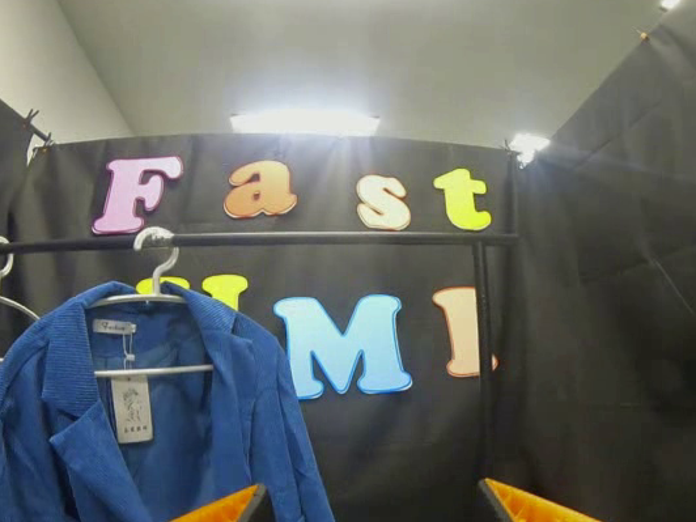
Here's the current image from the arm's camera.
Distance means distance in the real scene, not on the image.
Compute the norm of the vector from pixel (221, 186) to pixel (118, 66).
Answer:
Roughly 171.6cm in a straight line.
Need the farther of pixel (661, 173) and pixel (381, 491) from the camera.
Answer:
Pixel (381, 491) is deeper.
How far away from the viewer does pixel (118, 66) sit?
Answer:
It's 207.5cm away.
